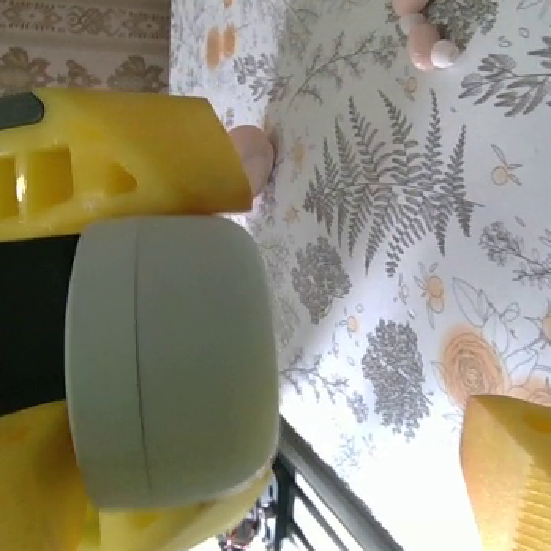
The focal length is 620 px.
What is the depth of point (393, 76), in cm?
32.1
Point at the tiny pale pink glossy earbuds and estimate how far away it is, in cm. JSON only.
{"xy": [423, 35], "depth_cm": 28.2}
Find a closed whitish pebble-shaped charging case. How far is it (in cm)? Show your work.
Location: (172, 359)
Endpoints: (163, 216), (178, 506)
Apparent size = √((178 - 163)² + (506 - 216)²) = 290 px
Physical size ≈ 3.7 cm
Distance = focal length · physical size / apparent size = 620 · 3.7 / 290 = 7.9 cm
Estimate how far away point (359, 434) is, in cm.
36.0
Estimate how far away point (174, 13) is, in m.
0.675
